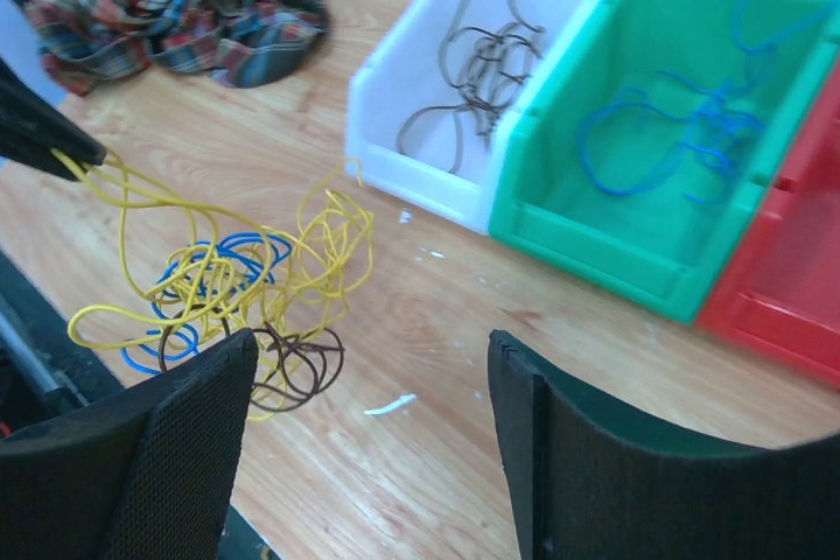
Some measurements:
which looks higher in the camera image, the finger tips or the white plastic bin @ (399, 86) The white plastic bin @ (399, 86).
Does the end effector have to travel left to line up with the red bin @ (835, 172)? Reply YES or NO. NO.
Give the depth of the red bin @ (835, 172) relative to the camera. Around 28.8 cm.
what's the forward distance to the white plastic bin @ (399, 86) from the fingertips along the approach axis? Around 25.4 cm.
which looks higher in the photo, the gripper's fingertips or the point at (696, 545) The gripper's fingertips.
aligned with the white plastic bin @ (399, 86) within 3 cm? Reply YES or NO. NO.
